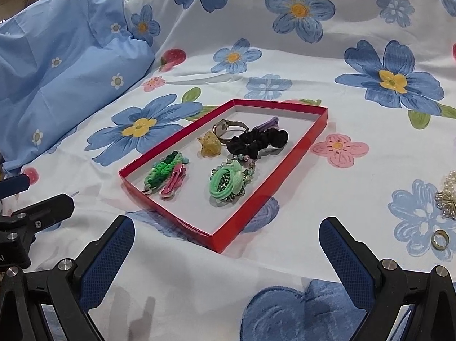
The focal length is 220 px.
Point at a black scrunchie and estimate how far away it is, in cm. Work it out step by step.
Location: (253, 141)
Opposite edges: (230, 153), (286, 131)
Apparent size = √((286 - 230)² + (153 - 131)²) = 60 px
Actual size ≈ 8.6 cm
Distance = focal length · actual size / apparent size = 220 · 8.6 / 60 = 31.5 cm
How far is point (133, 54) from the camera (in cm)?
67.3
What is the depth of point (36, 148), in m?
0.453
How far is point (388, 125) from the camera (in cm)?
29.3
